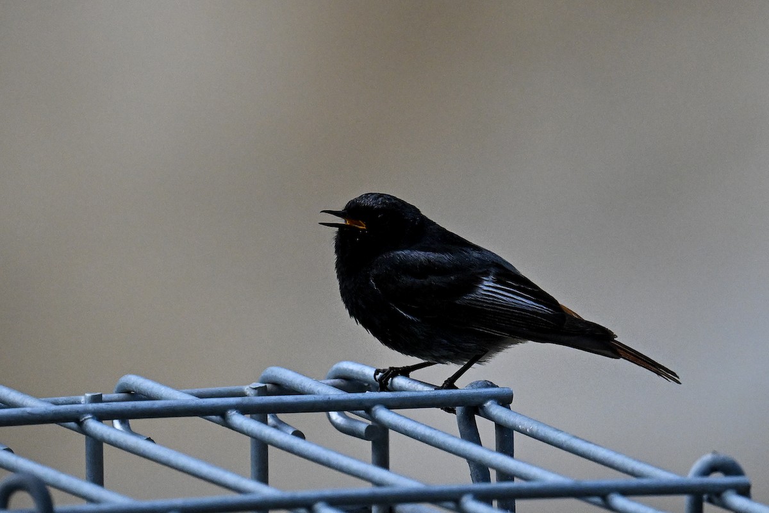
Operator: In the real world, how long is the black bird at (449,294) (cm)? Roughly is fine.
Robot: 14 cm.
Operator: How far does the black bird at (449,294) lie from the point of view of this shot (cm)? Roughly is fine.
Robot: 53 cm.
